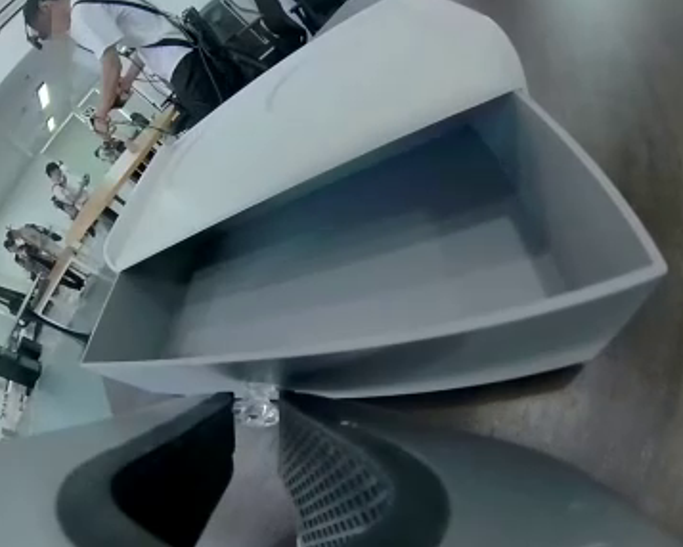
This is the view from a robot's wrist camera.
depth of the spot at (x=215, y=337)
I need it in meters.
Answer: 0.173 meters
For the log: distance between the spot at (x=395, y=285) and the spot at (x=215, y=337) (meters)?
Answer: 0.117 meters
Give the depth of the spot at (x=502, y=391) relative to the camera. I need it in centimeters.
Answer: 10.7 centimeters
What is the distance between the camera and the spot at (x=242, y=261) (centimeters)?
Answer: 19.5 centimeters
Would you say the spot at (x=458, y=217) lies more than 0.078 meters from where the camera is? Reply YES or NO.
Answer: YES
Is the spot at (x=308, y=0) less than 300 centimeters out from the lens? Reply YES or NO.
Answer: YES
